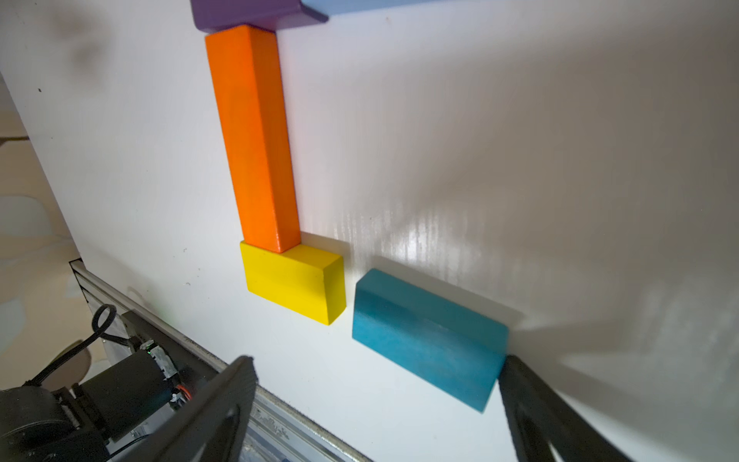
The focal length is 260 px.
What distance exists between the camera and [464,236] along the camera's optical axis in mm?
96

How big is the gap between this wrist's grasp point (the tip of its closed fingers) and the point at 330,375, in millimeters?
74

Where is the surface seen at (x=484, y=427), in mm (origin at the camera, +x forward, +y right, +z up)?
(116, 51, -83)

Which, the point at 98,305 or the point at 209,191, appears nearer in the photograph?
the point at 209,191

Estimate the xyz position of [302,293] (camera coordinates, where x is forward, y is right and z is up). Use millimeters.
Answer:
(128, -34, -30)

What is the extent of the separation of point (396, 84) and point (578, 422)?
105 millimetres

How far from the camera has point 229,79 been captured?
0.360 ft

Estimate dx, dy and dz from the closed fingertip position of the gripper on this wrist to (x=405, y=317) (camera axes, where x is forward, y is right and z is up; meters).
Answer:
(0.004, 0.012, 0.019)

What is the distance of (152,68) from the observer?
0.501 ft

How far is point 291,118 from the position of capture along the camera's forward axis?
117 millimetres

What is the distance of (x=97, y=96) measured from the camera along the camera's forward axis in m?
0.20

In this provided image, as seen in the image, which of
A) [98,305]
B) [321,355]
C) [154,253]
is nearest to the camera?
[321,355]

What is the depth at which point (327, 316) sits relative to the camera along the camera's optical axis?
0.12 m

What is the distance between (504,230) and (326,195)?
0.07 m

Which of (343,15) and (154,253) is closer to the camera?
(343,15)

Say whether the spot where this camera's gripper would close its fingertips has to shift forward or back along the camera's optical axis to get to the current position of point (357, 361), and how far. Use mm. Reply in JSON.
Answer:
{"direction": "forward", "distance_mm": 48}

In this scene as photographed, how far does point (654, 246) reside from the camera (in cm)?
7.2

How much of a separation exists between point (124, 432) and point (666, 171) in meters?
0.42

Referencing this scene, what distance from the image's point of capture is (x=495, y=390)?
10.8 cm

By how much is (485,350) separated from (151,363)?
34.7 cm

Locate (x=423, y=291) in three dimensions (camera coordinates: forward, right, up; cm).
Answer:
(10.8, 2.2, -2.4)

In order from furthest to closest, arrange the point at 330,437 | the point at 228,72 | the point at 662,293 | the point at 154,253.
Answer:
the point at 154,253 → the point at 330,437 → the point at 228,72 → the point at 662,293

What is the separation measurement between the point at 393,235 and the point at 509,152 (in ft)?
0.17

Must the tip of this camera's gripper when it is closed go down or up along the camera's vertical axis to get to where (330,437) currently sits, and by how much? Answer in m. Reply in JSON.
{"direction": "down", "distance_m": 0.084}

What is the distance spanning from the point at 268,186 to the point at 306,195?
0.02m

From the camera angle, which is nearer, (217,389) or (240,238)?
(217,389)

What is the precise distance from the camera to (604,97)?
0.07m
